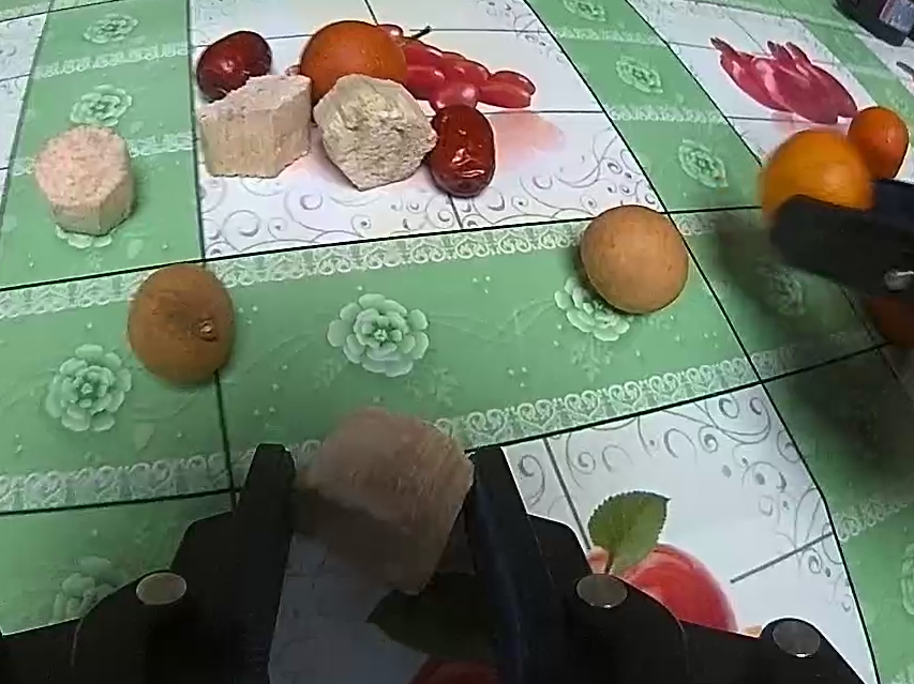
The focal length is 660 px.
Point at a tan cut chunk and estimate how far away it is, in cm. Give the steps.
Pixel: (381, 494)
Opposite edges: (319, 447), (451, 534)
Apparent size = √((451 − 319)² + (534 − 447)²) = 158 px
Real size ≈ 2.6 cm
Distance = focal length × real size / apparent size = 660 × 2.6 / 158 = 10.9 cm
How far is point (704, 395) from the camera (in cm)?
15.3
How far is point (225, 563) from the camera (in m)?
0.085
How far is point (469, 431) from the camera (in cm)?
14.2
